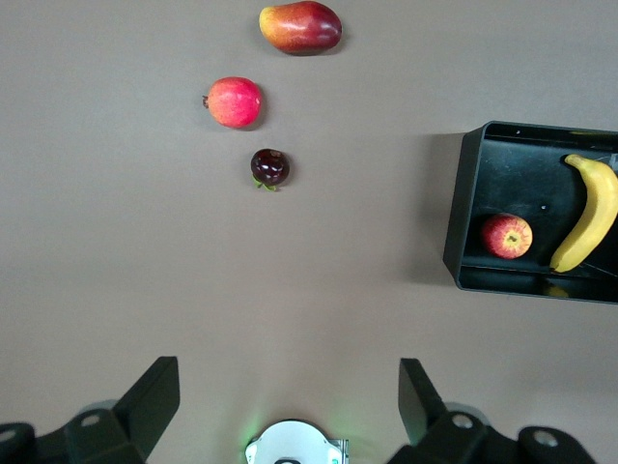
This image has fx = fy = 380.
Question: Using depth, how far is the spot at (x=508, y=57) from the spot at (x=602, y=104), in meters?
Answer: It comes to 0.167 meters.

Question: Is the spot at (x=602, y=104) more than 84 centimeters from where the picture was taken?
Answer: No

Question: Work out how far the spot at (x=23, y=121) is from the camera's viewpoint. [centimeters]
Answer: The camera is 63.2 centimeters from the spot at (x=23, y=121).

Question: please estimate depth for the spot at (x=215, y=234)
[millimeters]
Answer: About 659 millimeters.

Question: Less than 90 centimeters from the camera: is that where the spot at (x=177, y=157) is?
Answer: Yes

